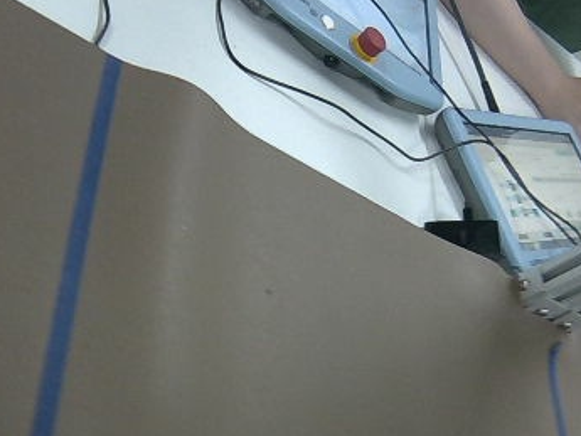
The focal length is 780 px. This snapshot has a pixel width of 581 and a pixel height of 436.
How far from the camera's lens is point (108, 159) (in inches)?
17.70

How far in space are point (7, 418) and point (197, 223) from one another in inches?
6.55

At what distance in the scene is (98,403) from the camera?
36.4cm

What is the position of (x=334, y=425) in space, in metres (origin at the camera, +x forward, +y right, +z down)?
(0.437, 0.025, 0.118)

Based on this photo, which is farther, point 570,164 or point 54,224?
point 570,164

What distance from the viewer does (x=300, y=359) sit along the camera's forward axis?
45.0 centimetres

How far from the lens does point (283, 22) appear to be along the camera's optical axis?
787 millimetres

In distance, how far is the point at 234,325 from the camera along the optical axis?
43.6 cm

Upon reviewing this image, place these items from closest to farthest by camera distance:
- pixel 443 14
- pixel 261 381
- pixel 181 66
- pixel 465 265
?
pixel 261 381 → pixel 465 265 → pixel 181 66 → pixel 443 14

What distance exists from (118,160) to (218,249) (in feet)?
0.251

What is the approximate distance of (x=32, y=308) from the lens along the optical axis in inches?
14.62

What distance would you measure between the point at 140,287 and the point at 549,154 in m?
0.674

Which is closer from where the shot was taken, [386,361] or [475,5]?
[386,361]

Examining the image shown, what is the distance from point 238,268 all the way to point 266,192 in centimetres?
6.8

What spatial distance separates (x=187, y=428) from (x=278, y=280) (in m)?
0.121

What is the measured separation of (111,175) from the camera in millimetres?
444

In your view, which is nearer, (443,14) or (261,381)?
(261,381)

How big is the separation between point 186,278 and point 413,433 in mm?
169

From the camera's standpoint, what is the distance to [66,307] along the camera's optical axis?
382mm

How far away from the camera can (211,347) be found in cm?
41.8

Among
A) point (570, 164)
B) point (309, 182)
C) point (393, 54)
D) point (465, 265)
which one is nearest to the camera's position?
point (309, 182)

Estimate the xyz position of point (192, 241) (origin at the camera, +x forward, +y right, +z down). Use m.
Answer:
(0.451, -0.056, 0.014)

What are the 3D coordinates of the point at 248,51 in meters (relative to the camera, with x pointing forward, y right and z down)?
(0.766, -0.041, -0.159)
